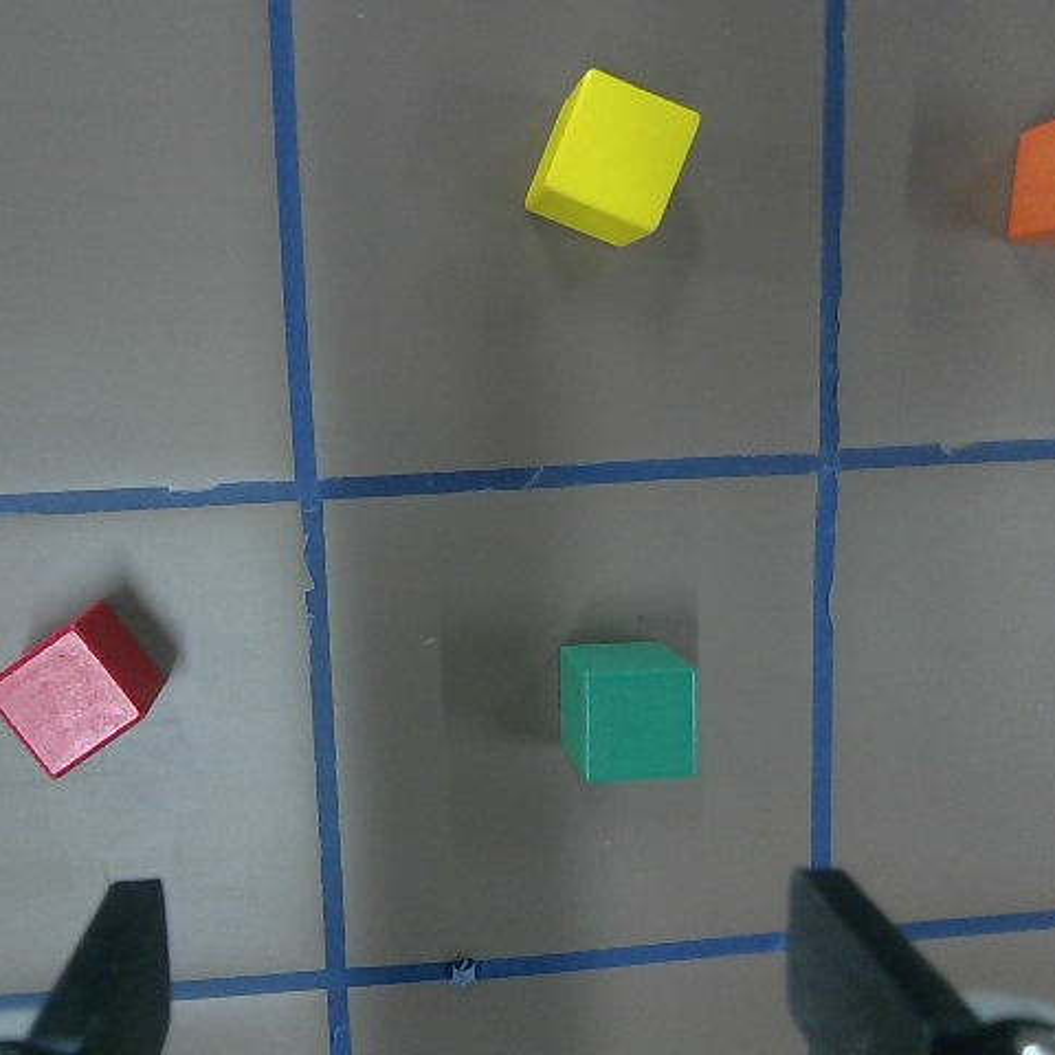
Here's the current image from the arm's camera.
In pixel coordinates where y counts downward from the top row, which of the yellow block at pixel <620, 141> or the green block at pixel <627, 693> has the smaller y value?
the yellow block
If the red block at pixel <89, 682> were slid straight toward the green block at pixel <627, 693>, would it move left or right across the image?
right
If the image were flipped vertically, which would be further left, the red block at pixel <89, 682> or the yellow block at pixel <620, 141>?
the red block
